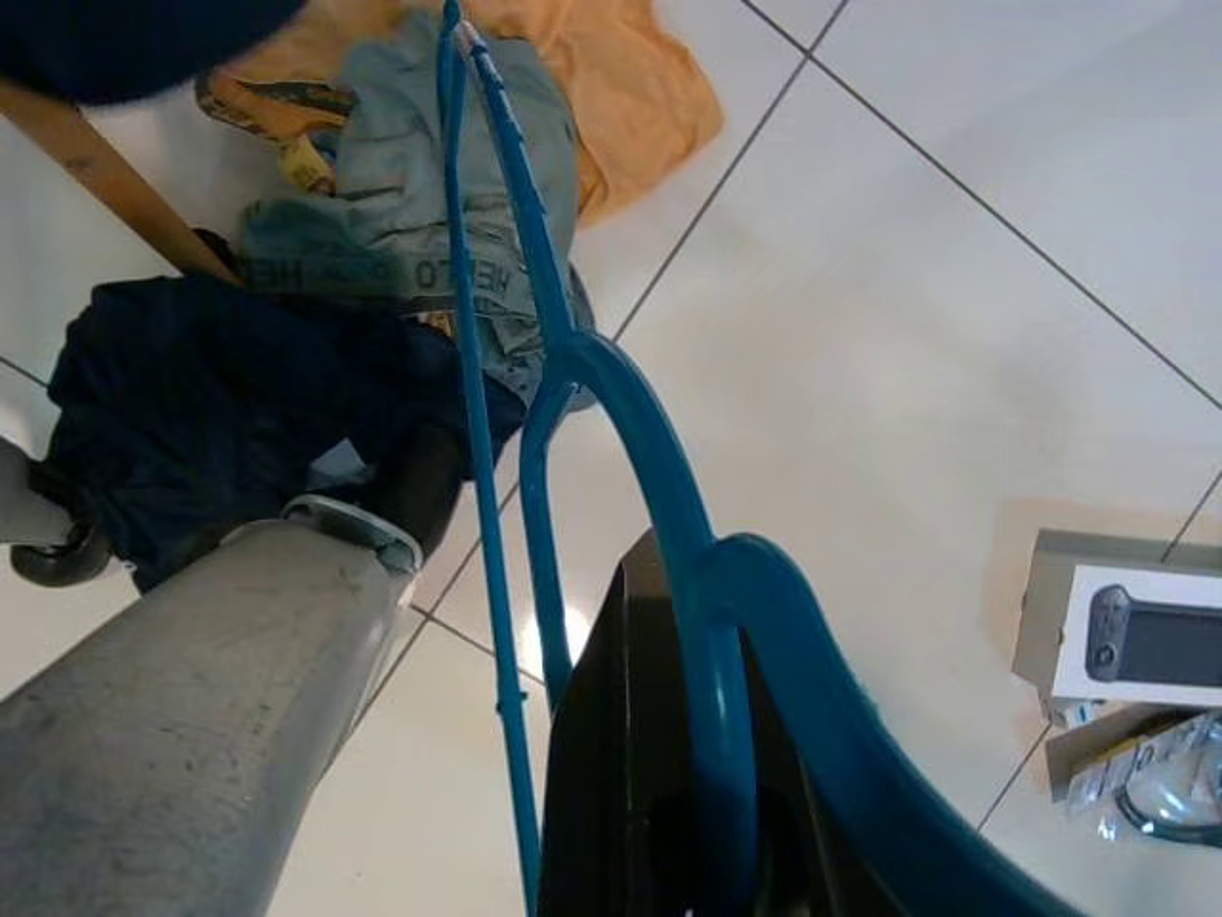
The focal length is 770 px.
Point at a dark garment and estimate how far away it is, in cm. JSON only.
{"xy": [201, 390], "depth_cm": 53.1}
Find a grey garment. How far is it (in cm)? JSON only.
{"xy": [375, 239], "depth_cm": 56.8}
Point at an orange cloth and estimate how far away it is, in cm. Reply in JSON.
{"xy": [642, 100], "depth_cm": 62.6}
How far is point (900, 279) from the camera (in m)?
0.690
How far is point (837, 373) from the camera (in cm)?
69.1
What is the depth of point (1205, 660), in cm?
72.4
